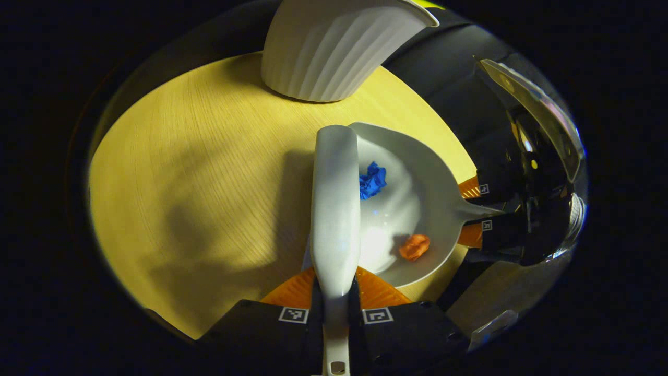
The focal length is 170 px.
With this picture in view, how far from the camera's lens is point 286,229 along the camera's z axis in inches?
6.54

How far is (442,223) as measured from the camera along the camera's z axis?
174mm

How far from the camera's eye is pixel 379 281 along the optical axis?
104mm

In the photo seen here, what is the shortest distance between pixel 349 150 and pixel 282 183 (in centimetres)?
8.9

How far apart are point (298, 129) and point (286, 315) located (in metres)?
0.22

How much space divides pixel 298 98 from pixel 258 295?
29.2 cm

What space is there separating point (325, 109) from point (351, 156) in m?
0.16

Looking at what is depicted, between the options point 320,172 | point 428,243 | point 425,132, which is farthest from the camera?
point 425,132

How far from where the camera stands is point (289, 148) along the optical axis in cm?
19.3

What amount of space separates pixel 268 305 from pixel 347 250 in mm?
65

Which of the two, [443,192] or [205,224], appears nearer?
[205,224]

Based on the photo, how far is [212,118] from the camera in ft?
0.55

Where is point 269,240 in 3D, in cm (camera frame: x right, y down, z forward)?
(-6.7, 5.7, 15.7)

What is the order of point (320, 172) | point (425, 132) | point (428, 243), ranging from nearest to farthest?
point (320, 172), point (428, 243), point (425, 132)

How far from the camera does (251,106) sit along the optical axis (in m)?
0.19

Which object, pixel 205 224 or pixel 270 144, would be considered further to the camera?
pixel 270 144

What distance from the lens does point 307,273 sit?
0.12 metres

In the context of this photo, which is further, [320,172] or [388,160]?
[388,160]

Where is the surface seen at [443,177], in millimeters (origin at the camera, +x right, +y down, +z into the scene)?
(141, -22, 182)

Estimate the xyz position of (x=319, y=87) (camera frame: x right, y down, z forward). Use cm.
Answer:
(-2.0, -15.9, 18.3)

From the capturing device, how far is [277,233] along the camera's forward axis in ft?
0.53

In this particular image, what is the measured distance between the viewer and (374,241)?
0.18 meters

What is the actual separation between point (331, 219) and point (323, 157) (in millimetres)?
54
